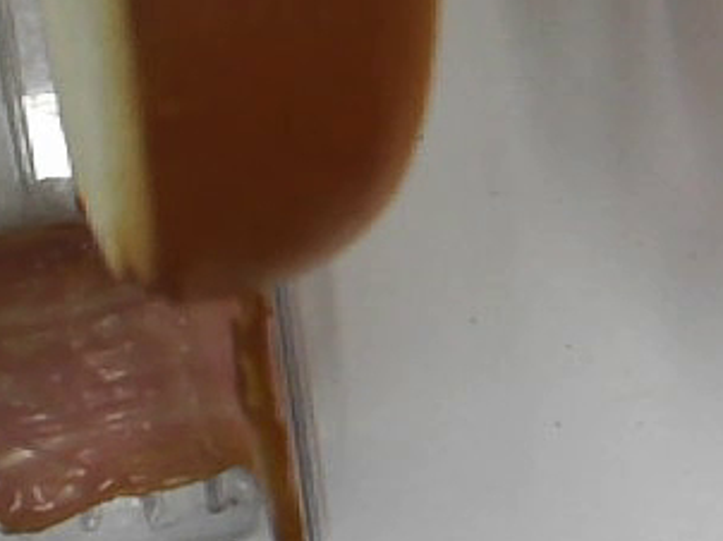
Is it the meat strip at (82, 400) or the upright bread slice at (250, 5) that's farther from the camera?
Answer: The meat strip is further away.
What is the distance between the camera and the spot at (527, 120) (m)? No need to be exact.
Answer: Looks like 0.20 meters.
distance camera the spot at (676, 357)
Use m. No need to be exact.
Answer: About 0.21 meters.
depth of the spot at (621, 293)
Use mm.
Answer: Around 206 millimeters.
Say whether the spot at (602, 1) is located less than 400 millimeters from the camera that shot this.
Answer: Yes.
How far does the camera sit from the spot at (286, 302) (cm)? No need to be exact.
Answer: Approximately 20 centimeters.
